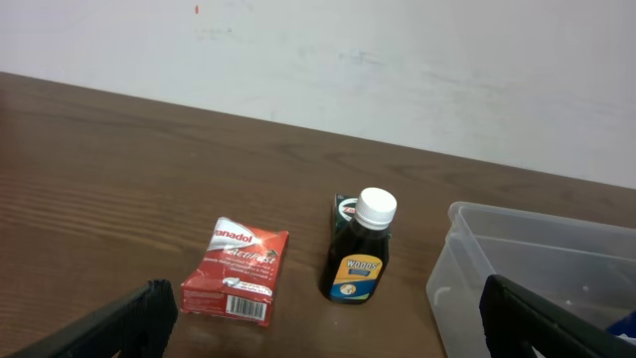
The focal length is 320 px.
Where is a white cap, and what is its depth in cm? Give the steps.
Pixel: (376, 205)
Endpoints: (369, 227), (382, 189)
Size in the image = sqrt((382 - 369)**2 + (227 - 189)**2) = 40 px
Physical size ~ 3.2 cm
Depth = focal length * physical size / size in the image = 320 * 3.2 / 40 = 25.6 cm
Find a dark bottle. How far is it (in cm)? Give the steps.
Pixel: (359, 249)
Endpoints: (336, 235), (387, 259)
Size in the image = sqrt((387 - 336)**2 + (259 - 235)**2) = 56 px
Physical size ~ 4.7 cm
Depth = focal length * physical size / size in the image = 320 * 4.7 / 56 = 26.9 cm
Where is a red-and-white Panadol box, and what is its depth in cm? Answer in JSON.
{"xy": [229, 288], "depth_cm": 24.5}
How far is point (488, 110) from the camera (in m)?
0.582
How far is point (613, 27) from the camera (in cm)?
50.5
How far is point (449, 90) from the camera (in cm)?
56.3
